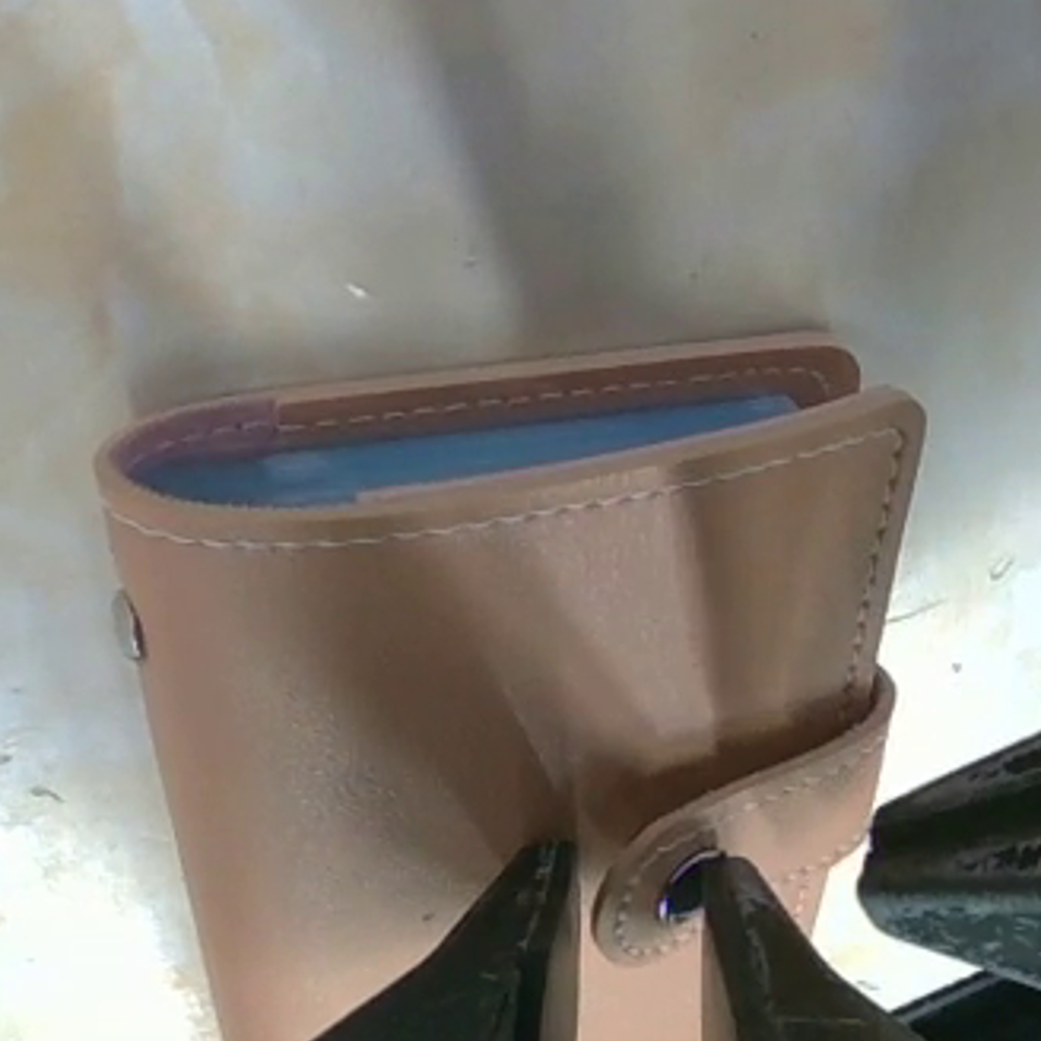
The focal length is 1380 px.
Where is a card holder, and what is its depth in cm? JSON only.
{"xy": [490, 652], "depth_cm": 12.4}
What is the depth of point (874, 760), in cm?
16.0
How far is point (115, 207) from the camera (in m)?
0.108
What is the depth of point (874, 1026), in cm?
9.6
